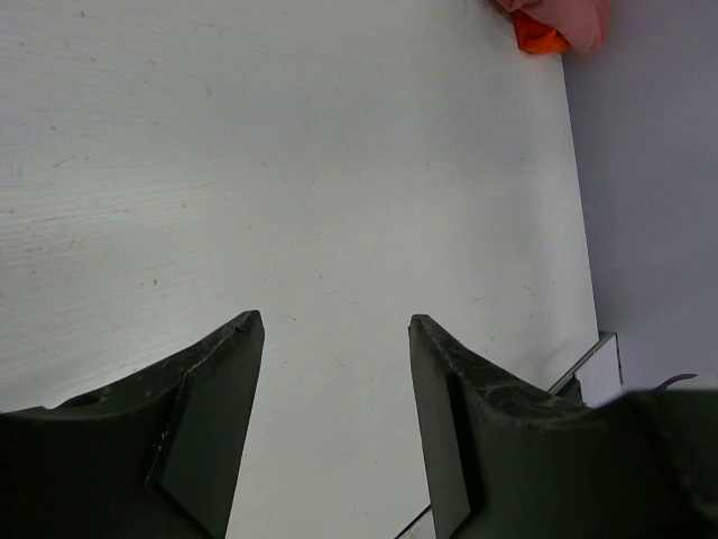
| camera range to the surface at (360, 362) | 13.4in. |
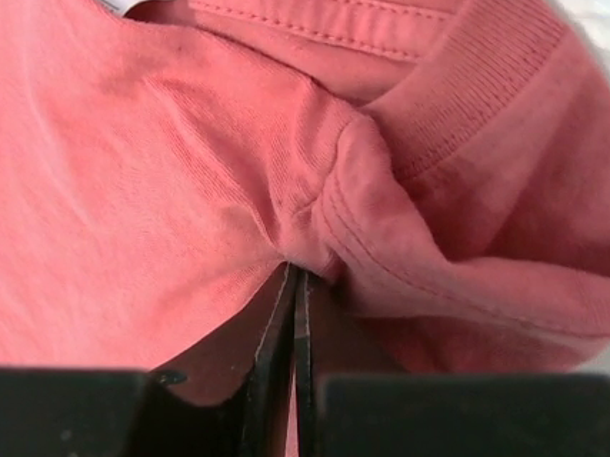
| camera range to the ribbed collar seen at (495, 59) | 4.0in. |
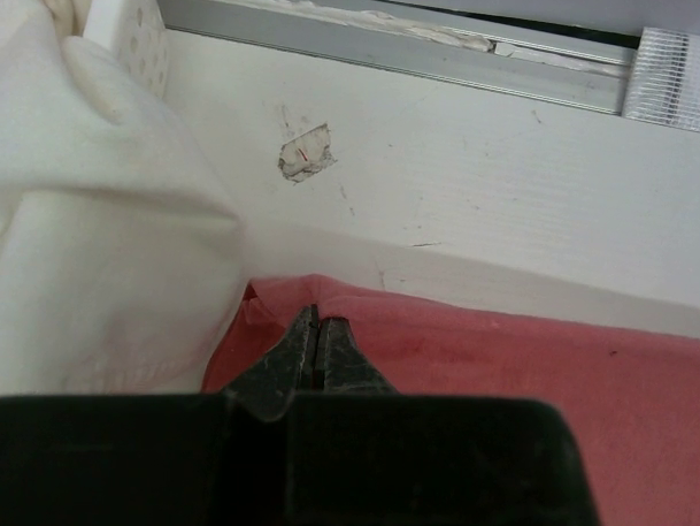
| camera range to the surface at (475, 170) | 8.5in. |
